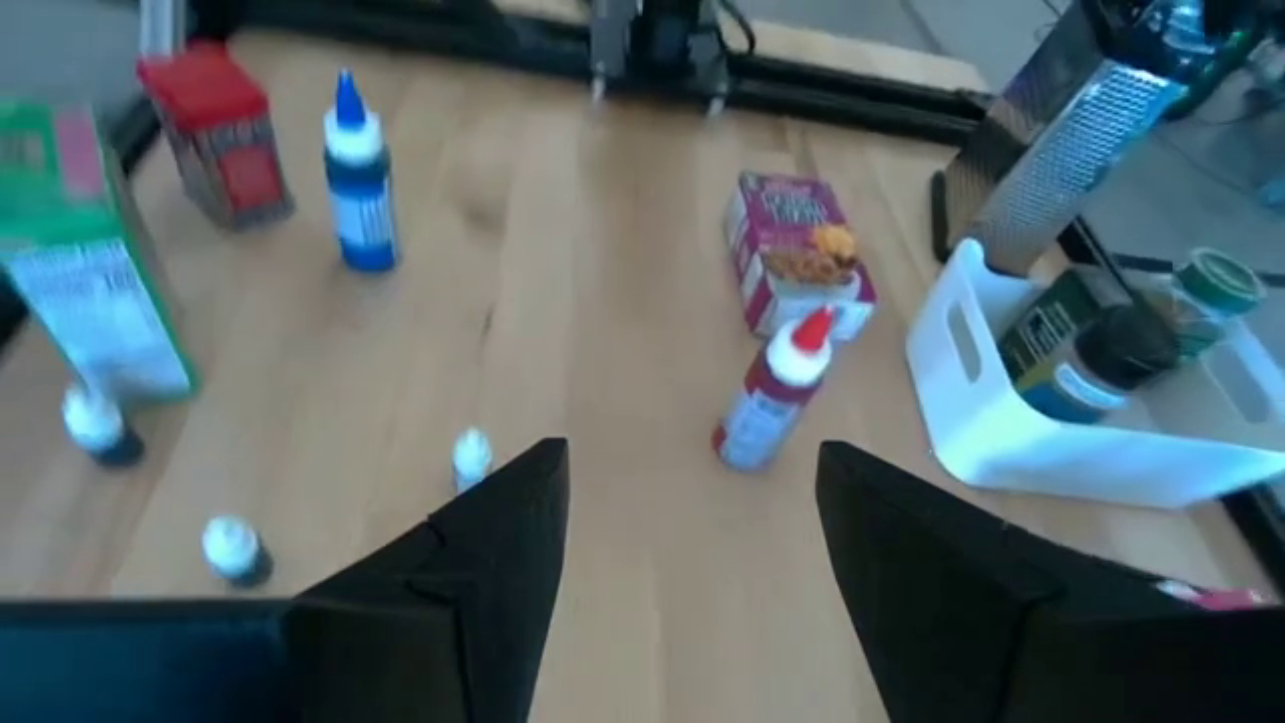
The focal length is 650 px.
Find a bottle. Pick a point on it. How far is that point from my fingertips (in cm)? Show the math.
Where the fingertips would meet: pixel (703, 469), depth ≈ 10.9 cm
Bottle: pixel (792, 362), depth ≈ 30.1 cm
Forward = object depth - fingertip depth = 30.1 - 10.9 = 19.2 cm
Right of the fingertips ≈ 6.0 cm
Down from the fingertips ≈ -1.7 cm
Total distance = √(forward² + right² + down²) = √(19.2² + 6.0² + (-1.7)²) = 20.2 cm
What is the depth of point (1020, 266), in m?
0.510
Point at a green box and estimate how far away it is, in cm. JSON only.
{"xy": [77, 254], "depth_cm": 24.5}
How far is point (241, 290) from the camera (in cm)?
37.5
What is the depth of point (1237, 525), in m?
0.414
